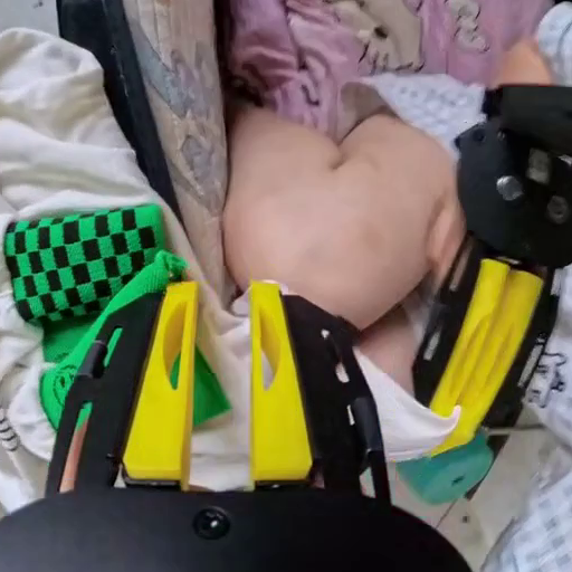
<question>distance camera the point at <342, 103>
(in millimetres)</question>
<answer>It's 422 millimetres away.</answer>
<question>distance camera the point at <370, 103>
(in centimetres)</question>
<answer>Looks like 42.5 centimetres.</answer>
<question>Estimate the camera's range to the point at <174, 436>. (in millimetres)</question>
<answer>Maybe 64 millimetres.</answer>
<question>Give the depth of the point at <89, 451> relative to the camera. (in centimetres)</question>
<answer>The point at <89, 451> sits about 5.5 centimetres away.</answer>
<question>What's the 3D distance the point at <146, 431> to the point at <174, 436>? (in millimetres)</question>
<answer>The distance is about 7 millimetres.</answer>
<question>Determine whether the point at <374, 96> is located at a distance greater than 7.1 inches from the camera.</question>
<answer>Yes</answer>
